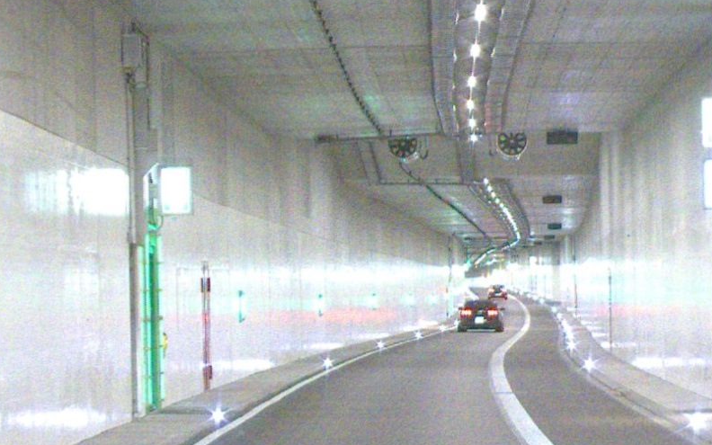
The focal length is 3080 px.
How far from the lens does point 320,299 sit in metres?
70.8

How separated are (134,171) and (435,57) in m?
9.39

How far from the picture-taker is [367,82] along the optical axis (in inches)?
1887

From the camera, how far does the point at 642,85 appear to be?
4950cm

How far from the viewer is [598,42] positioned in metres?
41.5

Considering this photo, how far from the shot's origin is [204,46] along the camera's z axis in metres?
41.0

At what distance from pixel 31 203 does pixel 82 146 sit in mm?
3872

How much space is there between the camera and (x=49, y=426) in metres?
27.1

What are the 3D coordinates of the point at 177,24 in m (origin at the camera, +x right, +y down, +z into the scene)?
(-2.18, -2.39, 37.72)

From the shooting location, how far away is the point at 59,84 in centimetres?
2805

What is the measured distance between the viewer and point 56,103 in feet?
91.5

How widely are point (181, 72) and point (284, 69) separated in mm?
5136

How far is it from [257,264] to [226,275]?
19.5 ft

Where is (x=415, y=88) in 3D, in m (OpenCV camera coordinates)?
(0.97, -2.14, 49.74)

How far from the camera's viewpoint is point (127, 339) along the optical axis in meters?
33.7

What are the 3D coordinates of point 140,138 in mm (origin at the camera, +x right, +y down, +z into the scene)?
(-2455, -941, 35202)

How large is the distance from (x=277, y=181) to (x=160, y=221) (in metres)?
21.9
